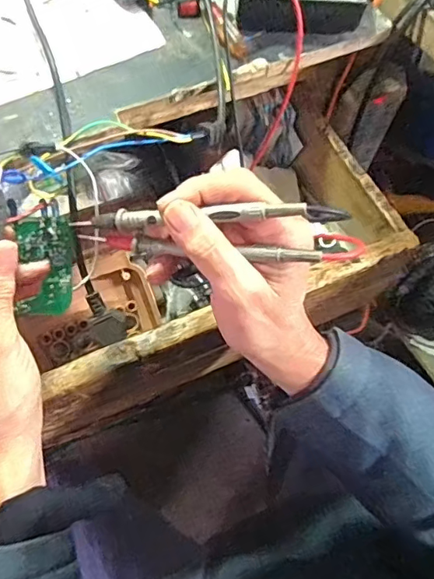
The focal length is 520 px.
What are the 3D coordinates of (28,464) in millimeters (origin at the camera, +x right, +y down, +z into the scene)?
(-116, 105, 318)

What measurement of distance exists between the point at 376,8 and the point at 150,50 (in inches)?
8.53

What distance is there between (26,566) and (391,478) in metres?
0.232

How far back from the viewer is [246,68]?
0.430 metres

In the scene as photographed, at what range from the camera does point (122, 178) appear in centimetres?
55.0

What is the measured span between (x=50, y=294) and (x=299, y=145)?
0.302 meters

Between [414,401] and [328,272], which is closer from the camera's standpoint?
[414,401]

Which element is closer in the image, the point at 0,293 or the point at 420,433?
the point at 0,293

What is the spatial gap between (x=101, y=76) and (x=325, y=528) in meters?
0.486

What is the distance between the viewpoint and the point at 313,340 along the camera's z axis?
0.342 metres

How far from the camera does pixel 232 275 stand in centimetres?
28.9

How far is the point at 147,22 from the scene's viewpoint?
17.29 inches

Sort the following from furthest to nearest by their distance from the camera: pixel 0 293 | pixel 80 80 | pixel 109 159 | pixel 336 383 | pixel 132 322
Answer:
1. pixel 109 159
2. pixel 132 322
3. pixel 80 80
4. pixel 336 383
5. pixel 0 293

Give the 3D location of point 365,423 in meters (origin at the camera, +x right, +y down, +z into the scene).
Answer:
(0.092, 0.083, 0.348)

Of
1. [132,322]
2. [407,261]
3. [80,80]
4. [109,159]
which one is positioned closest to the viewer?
[80,80]

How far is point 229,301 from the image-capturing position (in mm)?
295

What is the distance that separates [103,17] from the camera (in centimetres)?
43.7

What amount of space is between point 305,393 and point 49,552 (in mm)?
188

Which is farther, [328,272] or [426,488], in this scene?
[328,272]

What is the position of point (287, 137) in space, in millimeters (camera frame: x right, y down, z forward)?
(73, -163, 555)

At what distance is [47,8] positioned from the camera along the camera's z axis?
1.410 ft

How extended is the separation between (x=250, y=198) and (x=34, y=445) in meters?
0.201

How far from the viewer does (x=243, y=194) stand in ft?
0.950
